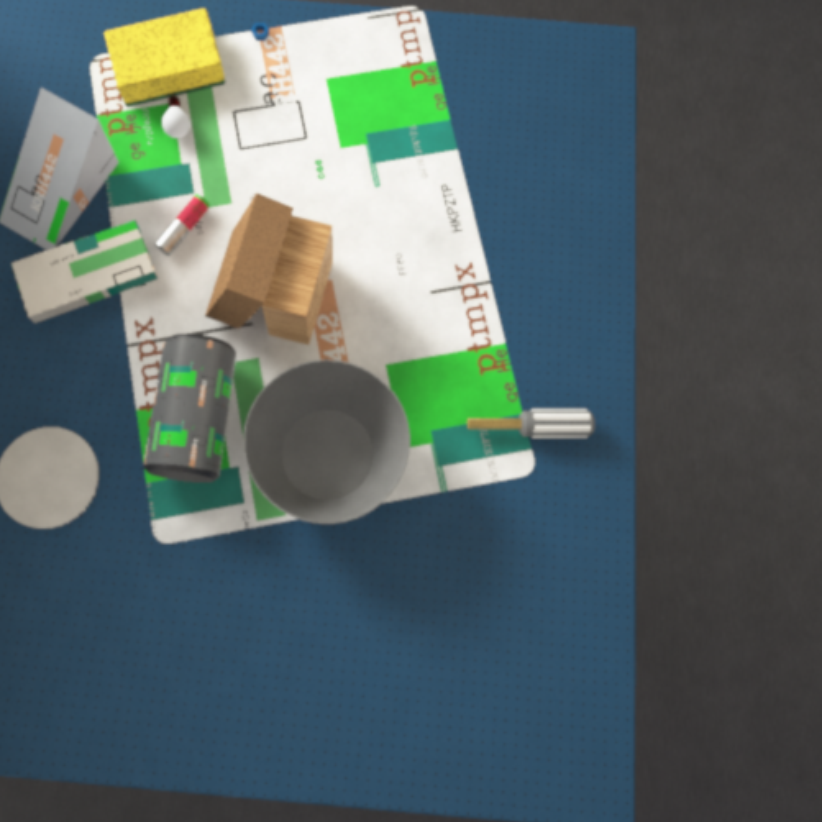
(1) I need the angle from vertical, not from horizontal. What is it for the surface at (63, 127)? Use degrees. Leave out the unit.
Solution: 57
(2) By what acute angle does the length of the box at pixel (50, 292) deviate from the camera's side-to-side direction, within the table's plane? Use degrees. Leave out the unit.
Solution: 23
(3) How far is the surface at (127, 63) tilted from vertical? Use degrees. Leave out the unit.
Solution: 90
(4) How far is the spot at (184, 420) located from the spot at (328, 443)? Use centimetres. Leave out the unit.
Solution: 14
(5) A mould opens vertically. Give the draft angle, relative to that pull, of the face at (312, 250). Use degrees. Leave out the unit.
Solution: 90
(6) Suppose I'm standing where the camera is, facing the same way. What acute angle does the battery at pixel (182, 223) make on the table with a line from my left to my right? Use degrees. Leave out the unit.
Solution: 56
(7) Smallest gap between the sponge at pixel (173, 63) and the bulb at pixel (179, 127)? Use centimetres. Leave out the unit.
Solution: 1
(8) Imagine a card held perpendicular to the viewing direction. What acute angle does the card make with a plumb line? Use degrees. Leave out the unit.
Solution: 76
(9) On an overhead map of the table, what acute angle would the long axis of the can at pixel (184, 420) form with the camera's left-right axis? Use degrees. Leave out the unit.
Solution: 85
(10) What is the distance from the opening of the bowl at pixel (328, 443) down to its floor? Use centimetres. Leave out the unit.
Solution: 7
